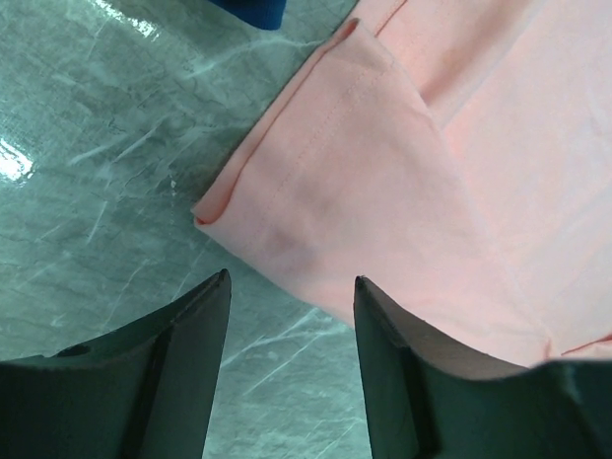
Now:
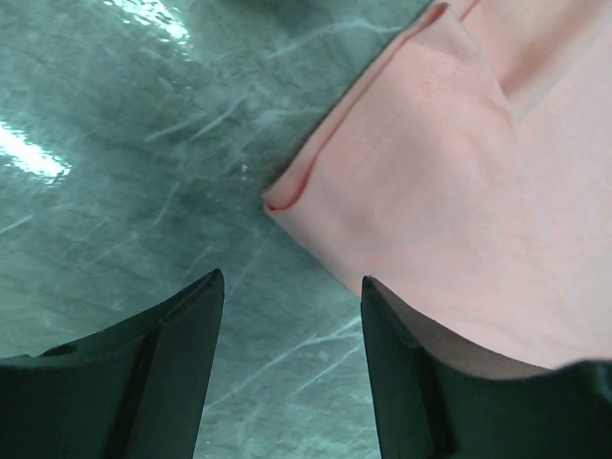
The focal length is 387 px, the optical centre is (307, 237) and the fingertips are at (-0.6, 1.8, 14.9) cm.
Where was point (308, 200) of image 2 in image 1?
[234, 212]
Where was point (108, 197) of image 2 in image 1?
[36, 220]
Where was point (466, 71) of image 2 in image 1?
[384, 81]
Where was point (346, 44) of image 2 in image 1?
[265, 60]
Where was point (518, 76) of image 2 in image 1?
[441, 83]
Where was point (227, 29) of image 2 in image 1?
[141, 52]
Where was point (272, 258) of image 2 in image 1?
[210, 267]
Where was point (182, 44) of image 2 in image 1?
[97, 70]
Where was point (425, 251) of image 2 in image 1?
[363, 251]
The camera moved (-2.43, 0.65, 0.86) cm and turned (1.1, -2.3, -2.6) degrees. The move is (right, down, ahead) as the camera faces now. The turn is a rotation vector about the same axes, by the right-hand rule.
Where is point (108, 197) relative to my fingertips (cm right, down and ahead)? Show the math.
In image 1: (36, 220)
Lens distortion: small
Without the rotation = (36, 220) rotated by (-1.1, 2.3, 2.6) degrees = (60, 216)
Parallax in x = 60 - 108 = -48 px
Pixels from centre = 60 - 307 = -247 px
Depth = (focal length * move right - pixels from centre * move ahead) / parallax = (387 * (-2.43) - (-247) * 0.86) / (-48) = (-940.41 - (-212.42)) / (-48) = -727.99 / (-48) = 15.2 cm
Right of the camera = (x - centre x) * depth / focal length = (108 - 307) * 15.2 / 387 = -7.8 cm
Down from the camera = (y - centre y) * depth / focal length = (197 - 237) * 15.2 / 387 = -1.6 cm
Offset = (right, down, depth) - fingertips = (-7.8, -1.6, 15.2) - (-0.6, 1.8, 14.9) = (-7.2, -3.4, 0.3) cm
Would closing now pinch that exact spot? no
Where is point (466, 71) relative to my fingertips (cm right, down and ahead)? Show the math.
In image 1: (384, 81)
Lens distortion: small
Without the rotation = (384, 81) rotated by (-1.1, 2.3, 2.6) degrees = (407, 92)
Parallax in x = 407 - 466 = -59 px
Pixels from centre = 407 - 307 = 100 px
Depth = (focal length * move right - pixels from centre * move ahead) / parallax = (387 * (-2.43) - 100 * 0.86) / (-59) = (-940.41 - 86) / (-59) = -1026.41 / (-59) = 17.4 cm
Right of the camera = (x - centre x) * depth / focal length = (466 - 307) * 17.4 / 387 = 7.1 cm
Down from the camera = (y - centre y) * depth / focal length = (71 - 237) * 17.4 / 387 = -7.5 cm
Offset = (right, down, depth) - fingertips = (7.1, -7.5, 17.4) - (-0.6, 1.8, 14.9) = (7.7, -9.3, 2.5) cm
Would closing now pinch that exact spot? no
